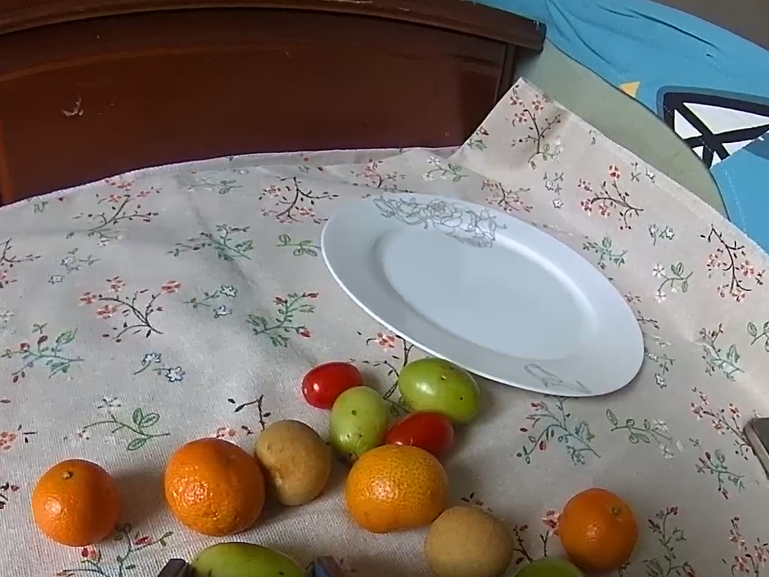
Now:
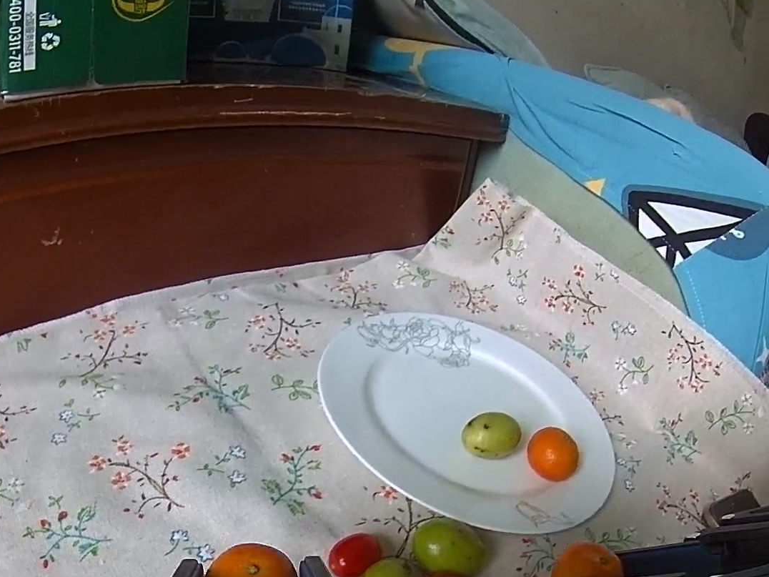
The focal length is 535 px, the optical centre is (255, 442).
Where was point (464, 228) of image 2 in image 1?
[499, 129]
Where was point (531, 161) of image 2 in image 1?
[566, 67]
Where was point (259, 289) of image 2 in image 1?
[281, 168]
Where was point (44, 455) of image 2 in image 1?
[39, 292]
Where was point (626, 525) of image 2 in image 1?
[654, 417]
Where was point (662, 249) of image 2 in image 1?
[699, 150]
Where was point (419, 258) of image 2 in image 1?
[453, 158]
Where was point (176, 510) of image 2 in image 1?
[154, 335]
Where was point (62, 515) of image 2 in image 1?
[42, 339]
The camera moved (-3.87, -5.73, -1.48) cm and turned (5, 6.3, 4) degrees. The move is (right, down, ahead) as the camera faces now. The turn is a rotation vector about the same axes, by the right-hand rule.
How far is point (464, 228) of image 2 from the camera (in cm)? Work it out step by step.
In image 1: (499, 129)
Lens distortion: too large to triangulate
Depth ≈ 42.8 cm
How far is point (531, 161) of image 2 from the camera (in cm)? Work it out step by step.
In image 1: (566, 67)
Lens distortion: too large to triangulate
Depth ≈ 38.3 cm
